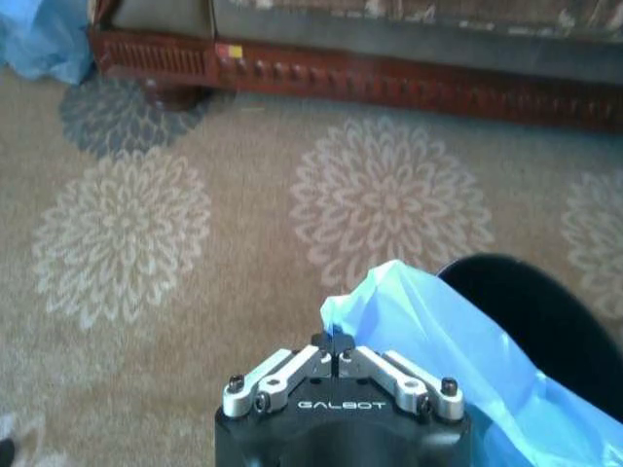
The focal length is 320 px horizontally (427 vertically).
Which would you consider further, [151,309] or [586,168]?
[586,168]

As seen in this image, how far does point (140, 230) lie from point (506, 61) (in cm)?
79.9

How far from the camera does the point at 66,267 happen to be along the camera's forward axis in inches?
22.82

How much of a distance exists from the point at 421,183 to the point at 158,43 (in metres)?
0.620

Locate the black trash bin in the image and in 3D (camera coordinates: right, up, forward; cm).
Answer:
(530, 311), at (24.5, -6.5, 36.0)

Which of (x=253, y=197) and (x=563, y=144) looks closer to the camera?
(x=253, y=197)

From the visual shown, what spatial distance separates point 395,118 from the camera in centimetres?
83.8

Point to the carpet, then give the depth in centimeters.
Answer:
(146, 234), 62.4 centimeters

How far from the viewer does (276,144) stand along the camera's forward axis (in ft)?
2.520

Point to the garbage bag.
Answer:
[438,341]

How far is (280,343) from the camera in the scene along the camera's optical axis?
1.797 feet

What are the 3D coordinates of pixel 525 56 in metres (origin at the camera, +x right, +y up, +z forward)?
(0.434, 0.279, 0.653)

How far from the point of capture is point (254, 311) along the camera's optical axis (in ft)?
1.867

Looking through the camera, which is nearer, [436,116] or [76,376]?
[76,376]

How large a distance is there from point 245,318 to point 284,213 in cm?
19.4

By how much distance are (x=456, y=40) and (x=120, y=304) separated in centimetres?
74.4

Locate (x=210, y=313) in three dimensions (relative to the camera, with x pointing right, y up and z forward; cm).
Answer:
(-18.7, -10.3, 56.1)

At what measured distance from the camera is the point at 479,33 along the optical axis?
62.8 cm

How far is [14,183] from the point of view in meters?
0.657

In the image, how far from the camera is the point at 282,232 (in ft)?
2.141
